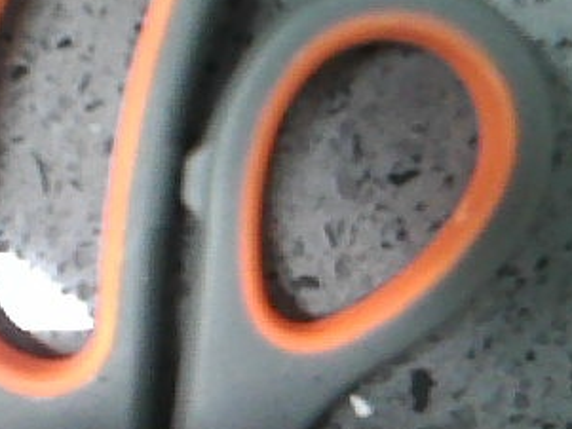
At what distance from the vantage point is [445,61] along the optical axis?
0.123 meters

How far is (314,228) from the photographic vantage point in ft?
0.404

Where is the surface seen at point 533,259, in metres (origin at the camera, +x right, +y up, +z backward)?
(0.032, -0.006, -0.126)

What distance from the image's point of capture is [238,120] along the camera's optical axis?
112mm

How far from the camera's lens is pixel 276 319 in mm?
115

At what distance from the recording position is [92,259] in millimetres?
122

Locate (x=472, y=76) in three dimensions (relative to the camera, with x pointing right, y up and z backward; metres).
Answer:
(0.022, 0.016, -0.116)

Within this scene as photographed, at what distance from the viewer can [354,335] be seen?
11.4cm

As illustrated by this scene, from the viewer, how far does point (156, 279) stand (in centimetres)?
11.5

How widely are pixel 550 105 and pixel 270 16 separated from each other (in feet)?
0.118

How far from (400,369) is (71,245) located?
0.154 ft

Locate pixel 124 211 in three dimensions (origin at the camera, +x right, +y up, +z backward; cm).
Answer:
(-2.0, 0.0, -11.3)

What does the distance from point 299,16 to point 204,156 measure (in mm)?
20

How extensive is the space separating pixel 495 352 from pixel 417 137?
3.0cm

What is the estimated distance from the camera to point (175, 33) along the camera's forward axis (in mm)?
112

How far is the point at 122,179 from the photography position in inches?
4.45

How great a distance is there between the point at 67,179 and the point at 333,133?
35mm
